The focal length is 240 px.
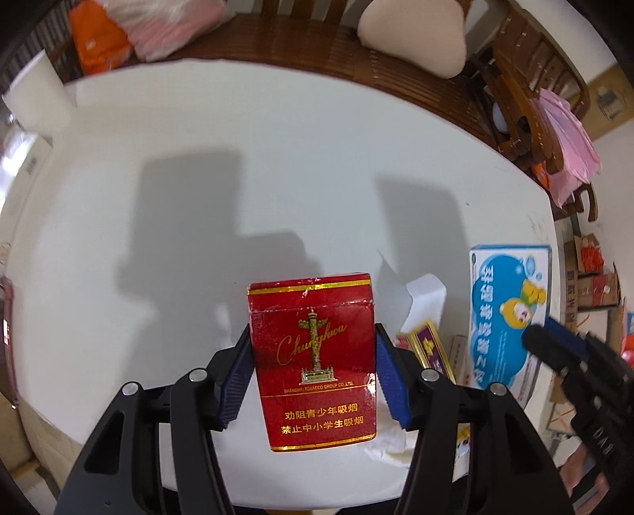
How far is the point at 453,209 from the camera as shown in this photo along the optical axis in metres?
0.23

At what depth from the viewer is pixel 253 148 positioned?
192 millimetres

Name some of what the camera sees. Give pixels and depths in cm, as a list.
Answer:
- red cigarette pack (312, 363): 9.9 cm

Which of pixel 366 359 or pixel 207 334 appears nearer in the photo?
pixel 366 359

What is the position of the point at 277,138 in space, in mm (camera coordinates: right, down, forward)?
(-34, -117, 199)

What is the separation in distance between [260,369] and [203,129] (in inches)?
8.33

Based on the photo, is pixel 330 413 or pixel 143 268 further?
pixel 143 268

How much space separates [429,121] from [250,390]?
1.151 ft

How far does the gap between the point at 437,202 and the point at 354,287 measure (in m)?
0.18

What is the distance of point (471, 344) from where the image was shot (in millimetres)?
138

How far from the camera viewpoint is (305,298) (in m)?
0.10

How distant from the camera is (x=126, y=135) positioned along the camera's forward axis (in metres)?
0.17

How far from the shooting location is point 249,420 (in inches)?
6.17

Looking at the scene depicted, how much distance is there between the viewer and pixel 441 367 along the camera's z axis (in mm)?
131

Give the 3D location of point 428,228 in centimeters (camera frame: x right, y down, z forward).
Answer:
(11.1, -3.7, 21.5)

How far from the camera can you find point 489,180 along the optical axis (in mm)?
253

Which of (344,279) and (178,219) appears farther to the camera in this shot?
(178,219)

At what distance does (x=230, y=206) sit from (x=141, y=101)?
0.634ft
